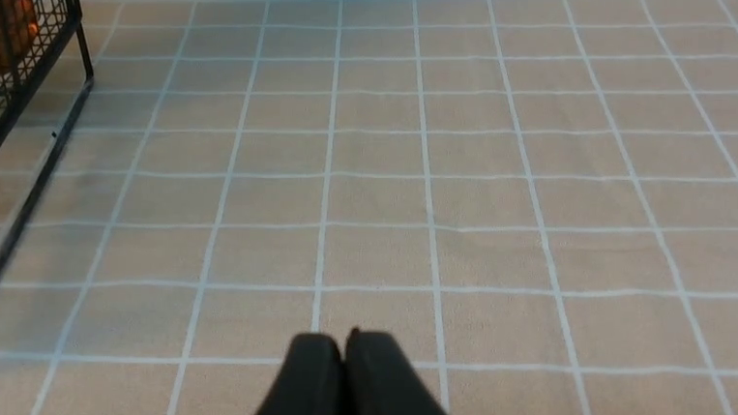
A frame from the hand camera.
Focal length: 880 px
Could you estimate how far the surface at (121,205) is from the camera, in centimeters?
about 42.4 cm
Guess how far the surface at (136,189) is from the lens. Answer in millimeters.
about 435 mm
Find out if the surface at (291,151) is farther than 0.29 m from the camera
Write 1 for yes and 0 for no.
1
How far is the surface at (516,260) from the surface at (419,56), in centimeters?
about 20.0 cm
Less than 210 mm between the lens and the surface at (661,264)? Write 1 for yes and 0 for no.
0
